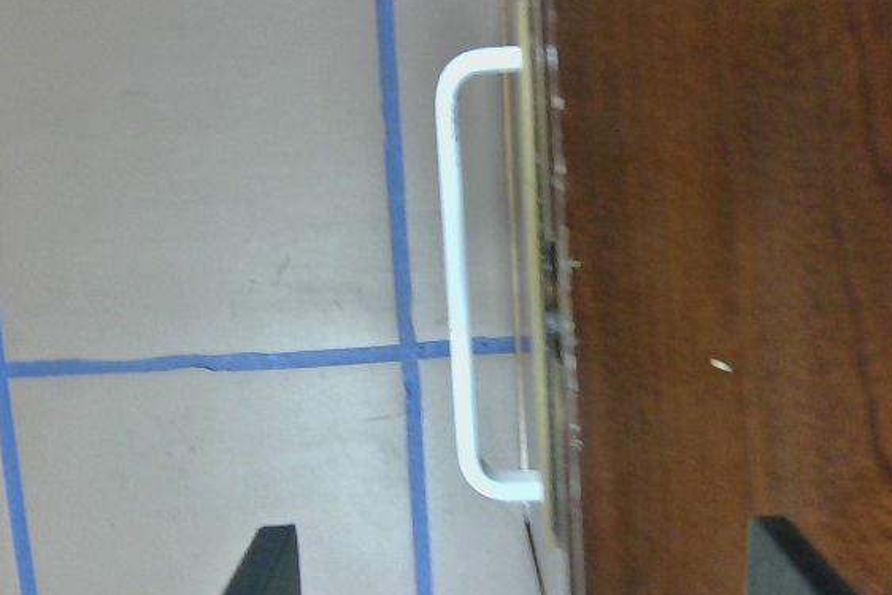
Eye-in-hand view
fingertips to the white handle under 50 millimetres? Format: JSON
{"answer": false}
